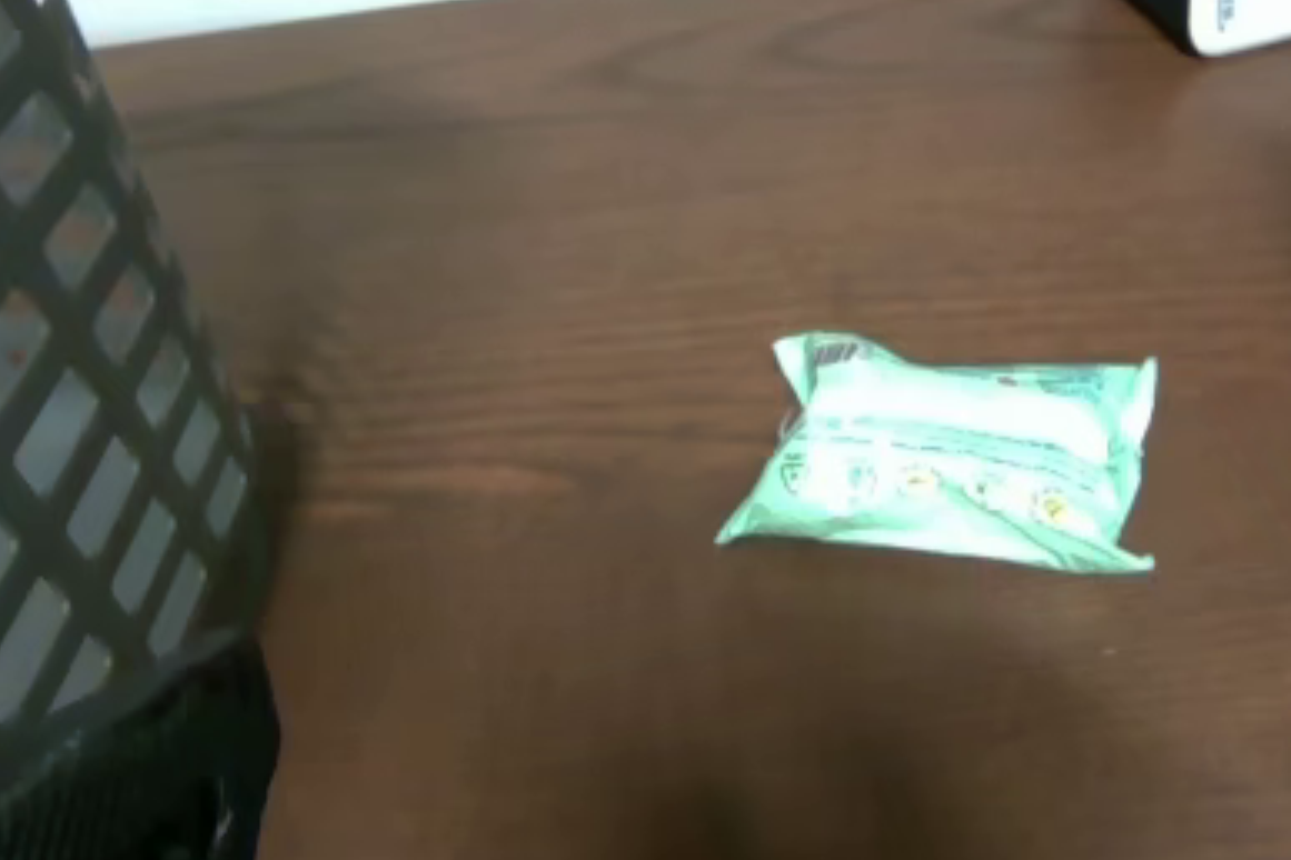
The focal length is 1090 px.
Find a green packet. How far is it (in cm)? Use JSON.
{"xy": [962, 461], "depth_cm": 31.9}
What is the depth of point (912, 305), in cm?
39.4
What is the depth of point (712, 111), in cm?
49.2
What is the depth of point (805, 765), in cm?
27.8
